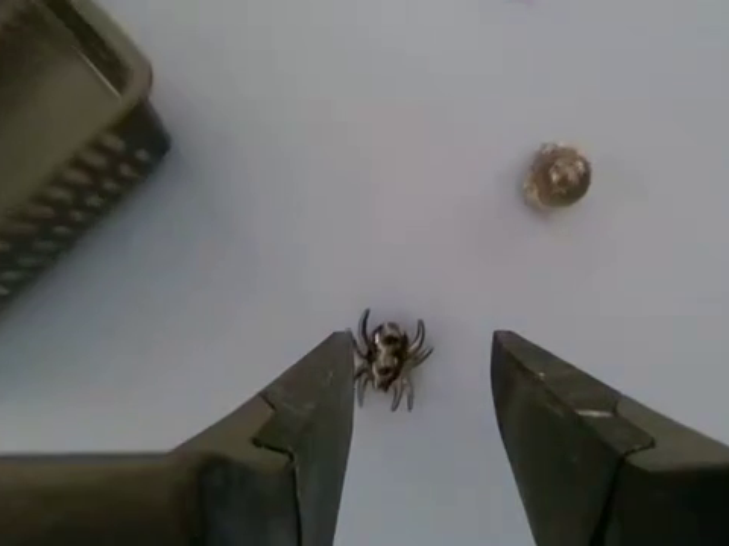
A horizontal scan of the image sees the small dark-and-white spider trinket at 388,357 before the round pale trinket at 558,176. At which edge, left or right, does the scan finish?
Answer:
right
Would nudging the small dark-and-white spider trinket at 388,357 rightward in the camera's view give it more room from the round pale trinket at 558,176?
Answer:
no
